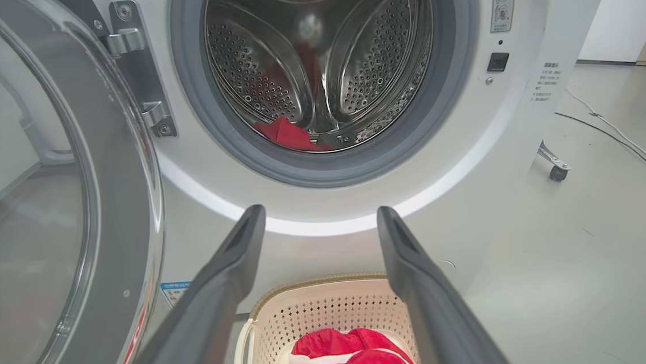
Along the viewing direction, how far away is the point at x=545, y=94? 307 mm
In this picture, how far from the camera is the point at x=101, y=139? 206 mm
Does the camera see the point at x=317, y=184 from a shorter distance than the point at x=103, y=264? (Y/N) N
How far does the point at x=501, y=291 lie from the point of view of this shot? 569 mm
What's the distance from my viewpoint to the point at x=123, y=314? 234 mm
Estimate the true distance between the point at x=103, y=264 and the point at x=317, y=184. 237 mm
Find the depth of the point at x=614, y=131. 1210 mm
